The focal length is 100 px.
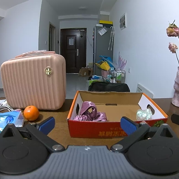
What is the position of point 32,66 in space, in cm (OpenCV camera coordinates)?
(-21.4, -8.8, 34.1)

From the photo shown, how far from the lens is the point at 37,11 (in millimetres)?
1834

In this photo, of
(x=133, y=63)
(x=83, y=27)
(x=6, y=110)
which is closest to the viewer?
(x=6, y=110)

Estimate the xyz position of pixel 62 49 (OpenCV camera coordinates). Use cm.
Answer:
(-123.2, -184.0, 431.3)

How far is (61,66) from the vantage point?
1.271 ft

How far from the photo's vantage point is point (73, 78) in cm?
388.1

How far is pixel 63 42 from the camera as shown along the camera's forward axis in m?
4.21

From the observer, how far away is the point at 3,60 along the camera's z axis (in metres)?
2.16

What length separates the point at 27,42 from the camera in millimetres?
2110

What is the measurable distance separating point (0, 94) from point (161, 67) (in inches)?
149.55

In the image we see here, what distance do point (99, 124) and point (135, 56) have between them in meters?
1.58

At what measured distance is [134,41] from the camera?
1.49 metres

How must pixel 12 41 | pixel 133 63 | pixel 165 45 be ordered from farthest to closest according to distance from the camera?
1. pixel 12 41
2. pixel 133 63
3. pixel 165 45

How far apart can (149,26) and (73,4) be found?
9.448 ft

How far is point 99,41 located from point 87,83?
134.7cm

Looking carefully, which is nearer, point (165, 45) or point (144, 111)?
point (144, 111)

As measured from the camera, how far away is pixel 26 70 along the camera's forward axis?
1.122ft

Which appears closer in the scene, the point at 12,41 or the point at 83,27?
the point at 12,41

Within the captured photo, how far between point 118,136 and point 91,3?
371.2 cm

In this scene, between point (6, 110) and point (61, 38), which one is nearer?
point (6, 110)

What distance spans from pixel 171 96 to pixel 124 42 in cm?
155.2

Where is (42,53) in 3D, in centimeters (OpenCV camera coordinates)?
(-20.8, -16.4, 40.4)

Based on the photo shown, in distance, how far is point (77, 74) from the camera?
14.824 ft
